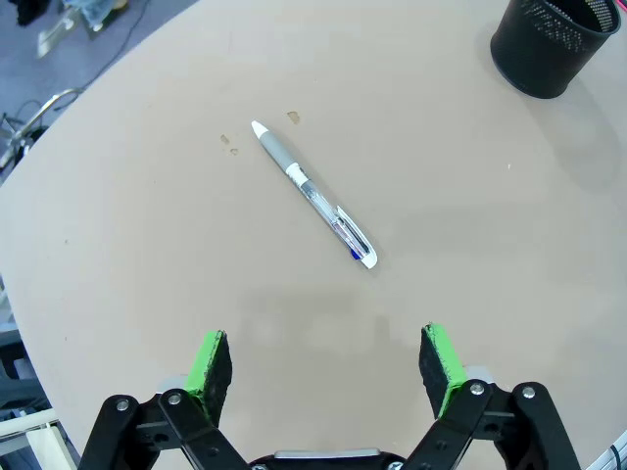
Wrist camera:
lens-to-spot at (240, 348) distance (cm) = 24.9
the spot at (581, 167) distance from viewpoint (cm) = 22.5
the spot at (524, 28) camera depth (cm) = 18.1
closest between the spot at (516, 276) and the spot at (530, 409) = spot at (530, 409)
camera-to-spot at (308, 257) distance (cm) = 24.9
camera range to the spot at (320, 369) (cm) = 23.9
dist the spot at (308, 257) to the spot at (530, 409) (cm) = 18.5
